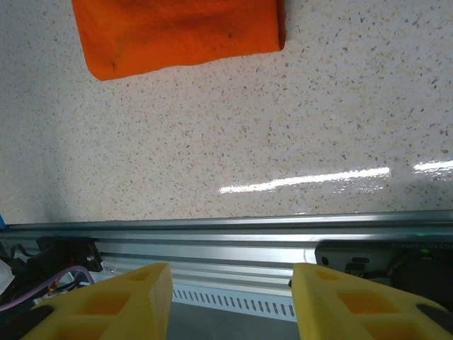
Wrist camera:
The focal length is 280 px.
Question: What would it take, sideways and vertically, for the arm to point at the cloth at x=129, y=37? (Unit: cm) No need to be exact.
Answer: Just 11 cm left and 7 cm up.

Question: how far till the fingertips are even with the cloth at x=129, y=37
(Unit: cm) No need to be exact.
Answer: 27 cm along the approach axis.

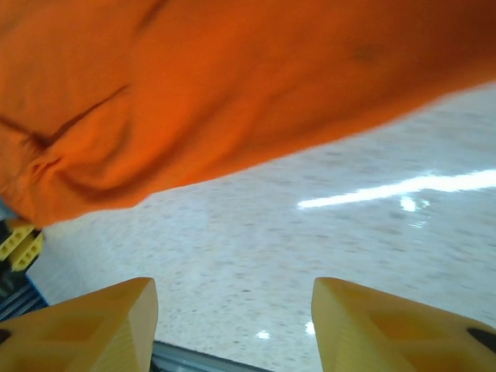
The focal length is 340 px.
Question: What would it take, sideways and vertically, for the arm to point at the cloth at x=116, y=80? (Unit: cm) No need to be exact.
Answer: Just 8 cm left and 2 cm up.

Question: how far till the fingertips are even with the cloth at x=116, y=80
(Unit: cm) No need to be exact.
Answer: 17 cm along the approach axis.

